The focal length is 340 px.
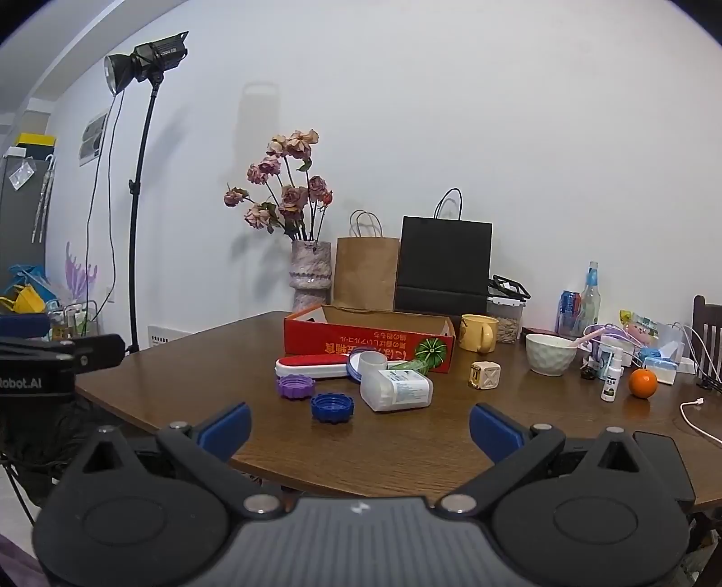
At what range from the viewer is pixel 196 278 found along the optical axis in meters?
1.278

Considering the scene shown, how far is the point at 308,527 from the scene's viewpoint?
0.049 meters

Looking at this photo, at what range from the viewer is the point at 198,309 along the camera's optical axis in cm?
130.0

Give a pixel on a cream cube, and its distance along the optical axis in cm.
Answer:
[486, 375], 52.9 cm

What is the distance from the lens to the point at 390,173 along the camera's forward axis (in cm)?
99.2

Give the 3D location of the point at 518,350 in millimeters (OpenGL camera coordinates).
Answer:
(405, -64, -806)

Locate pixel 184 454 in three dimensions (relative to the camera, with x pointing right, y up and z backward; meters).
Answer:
(-0.044, -0.032, -0.070)

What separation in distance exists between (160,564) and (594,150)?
123.1 centimetres

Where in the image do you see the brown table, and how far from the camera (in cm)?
[203,366], 55.0 cm

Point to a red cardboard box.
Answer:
(361,340)

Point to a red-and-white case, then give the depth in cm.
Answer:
[310, 364], 52.8 cm

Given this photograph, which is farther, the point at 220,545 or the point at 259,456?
the point at 259,456

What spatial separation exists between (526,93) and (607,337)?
0.810m

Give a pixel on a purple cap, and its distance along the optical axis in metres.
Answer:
(295, 386), 0.457 metres

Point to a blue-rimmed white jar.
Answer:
(353, 365)

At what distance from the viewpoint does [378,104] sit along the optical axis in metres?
0.956

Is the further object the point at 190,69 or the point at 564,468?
the point at 190,69

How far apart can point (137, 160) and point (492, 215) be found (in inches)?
66.45

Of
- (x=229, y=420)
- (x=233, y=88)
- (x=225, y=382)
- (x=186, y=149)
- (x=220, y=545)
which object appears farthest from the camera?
(x=186, y=149)

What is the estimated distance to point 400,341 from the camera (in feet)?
2.011

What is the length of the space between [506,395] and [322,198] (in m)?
0.687

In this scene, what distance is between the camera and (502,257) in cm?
94.3

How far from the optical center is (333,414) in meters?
0.395
